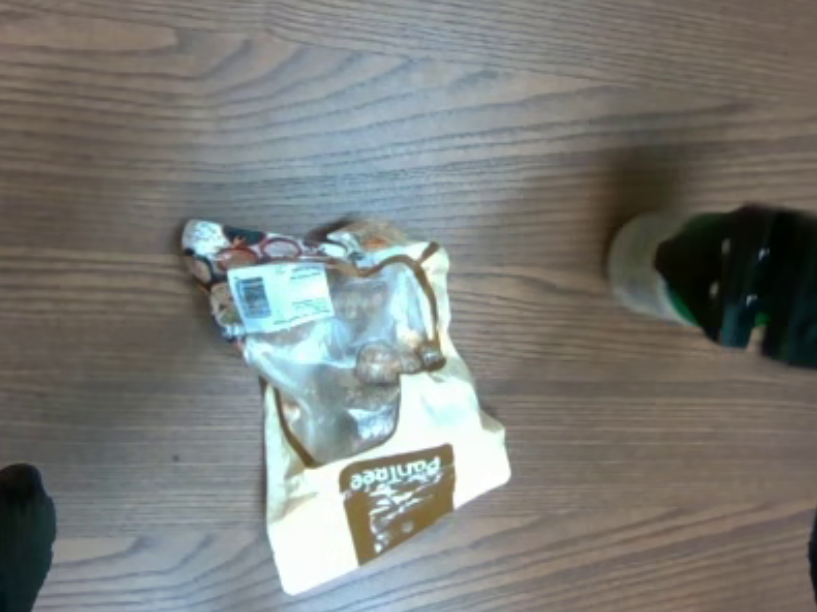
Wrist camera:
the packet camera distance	35.1 cm
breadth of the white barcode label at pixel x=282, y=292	4.8 cm
